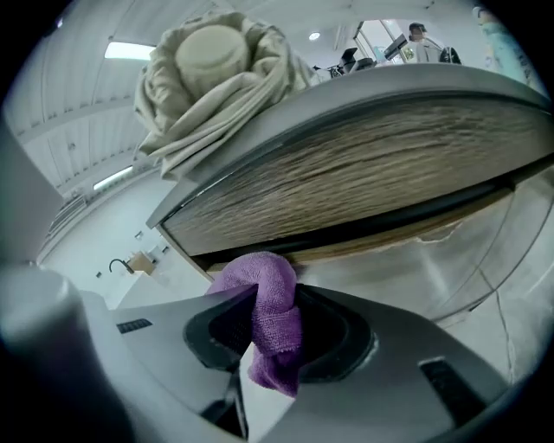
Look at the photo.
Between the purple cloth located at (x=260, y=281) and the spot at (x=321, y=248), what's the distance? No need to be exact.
0.05 m
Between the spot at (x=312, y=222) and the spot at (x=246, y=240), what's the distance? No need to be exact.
0.05 m
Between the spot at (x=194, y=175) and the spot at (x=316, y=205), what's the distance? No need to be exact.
0.07 m
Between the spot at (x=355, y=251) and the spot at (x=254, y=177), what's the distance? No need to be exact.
0.09 m
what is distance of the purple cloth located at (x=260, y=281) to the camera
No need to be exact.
0.09 m
